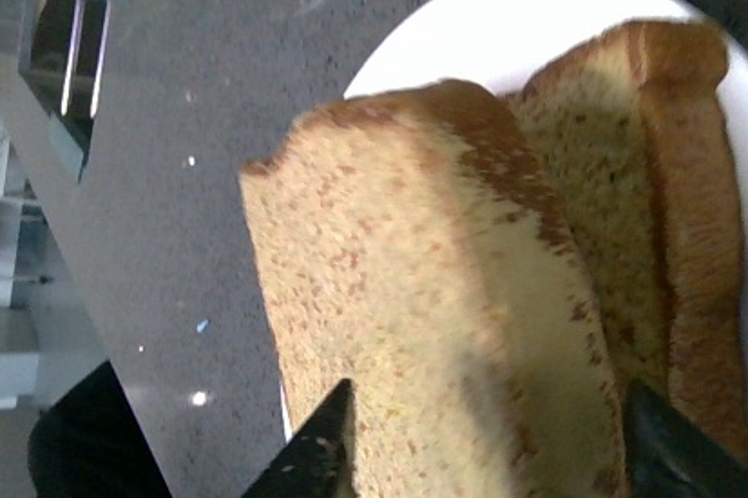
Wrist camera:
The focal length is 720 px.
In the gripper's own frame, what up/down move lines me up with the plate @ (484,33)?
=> up by 0.9 in
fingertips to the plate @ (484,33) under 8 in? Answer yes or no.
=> yes
